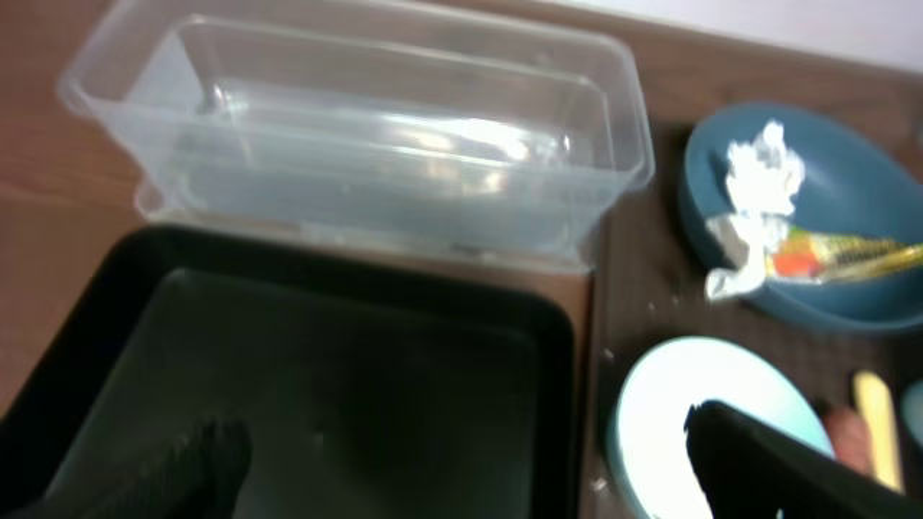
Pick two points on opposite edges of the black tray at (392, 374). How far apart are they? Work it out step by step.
Physical size ~ 27.6 cm
Edge pixels: (36, 368), (572, 380)
Size in the image = sqrt((572 - 36)**2 + (380 - 368)**2) = 536 px
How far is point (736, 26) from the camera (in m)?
0.525
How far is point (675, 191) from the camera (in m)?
0.397
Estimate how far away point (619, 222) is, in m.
0.372
